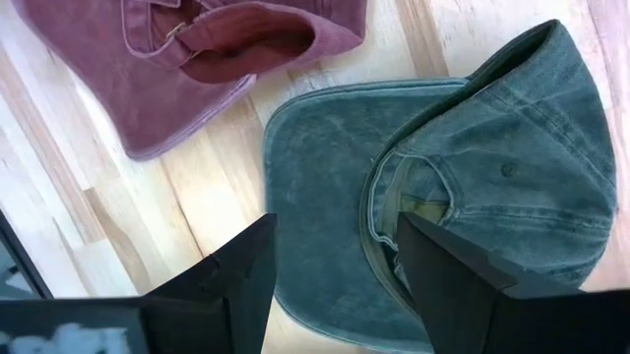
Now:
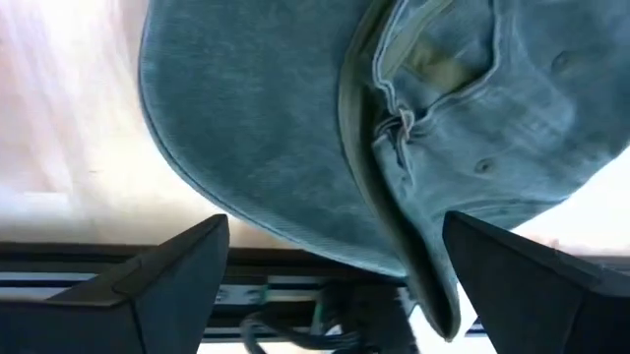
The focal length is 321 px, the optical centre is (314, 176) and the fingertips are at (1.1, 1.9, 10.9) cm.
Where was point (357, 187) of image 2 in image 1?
[395, 300]
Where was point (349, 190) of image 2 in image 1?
[391, 304]
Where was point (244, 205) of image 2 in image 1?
[329, 329]
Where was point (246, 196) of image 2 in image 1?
[329, 324]
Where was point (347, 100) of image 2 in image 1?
[372, 251]
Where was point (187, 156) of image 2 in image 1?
[295, 310]
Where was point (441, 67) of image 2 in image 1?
[423, 208]
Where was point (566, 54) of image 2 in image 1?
[507, 165]
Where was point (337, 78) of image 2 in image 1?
[360, 241]
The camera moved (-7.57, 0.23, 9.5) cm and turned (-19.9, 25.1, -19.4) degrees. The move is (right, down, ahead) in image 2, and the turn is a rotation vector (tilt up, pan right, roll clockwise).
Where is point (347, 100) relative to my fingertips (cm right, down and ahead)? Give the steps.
Match in image 1: (372, 251)
Lens distortion: small
Corrected for the turn = (372, 251) rotated by (19.9, -25.1, 19.4) degrees = (221, 129)
Parallax in x = 221 - 347 = -126 px
Pixels from centre = 221 - 314 = -93 px
Depth = (focal length * move right - pixels from centre * move ahead) / parallax = (321 * (-7.57) - (-93) * 9.5) / (-126) = (-2429.97 - (-883.5)) / (-126) = -1546.47 / (-126) = 12.3 cm
Right of the camera = (x - centre x) * depth / focal length = (347 - 314) * 12.3 / 321 = 1.3 cm
Down from the camera = (y - centre y) * depth / focal length = (100 - 176) * 12.3 / 321 = -2.9 cm
From the fingertips = (right, down, depth) - fingertips = (1.3, -2.9, 12.3) - (1.1, 1.9, 10.9) = (0.2, -4.8, 1.4) cm
Is that point where the fingertips would close? no
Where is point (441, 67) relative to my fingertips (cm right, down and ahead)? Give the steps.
Match in image 1: (423, 208)
Lens distortion: small
Corrected for the turn = (423, 208) rotated by (19.9, -25.1, 19.4) degrees = (283, 106)
Parallax in x = 283 - 441 = -158 px
Pixels from centre = 283 - 314 = -31 px
Depth = (focal length * move right - pixels from centre * move ahead) / parallax = (321 * (-7.57) - (-31) * 9.5) / (-158) = (-2429.97 - (-294.5)) / (-158) = -2135.47 / (-158) = 13.5 cm
Right of the camera = (x - centre x) * depth / focal length = (441 - 314) * 13.5 / 321 = 5.3 cm
Down from the camera = (y - centre y) * depth / focal length = (67 - 176) * 13.5 / 321 = -4.6 cm
From the fingertips = (right, down, depth) - fingertips = (5.3, -4.6, 13.5) - (1.1, 1.9, 10.9) = (4.2, -6.5, 2.6) cm
Is that point where the fingertips would close? no
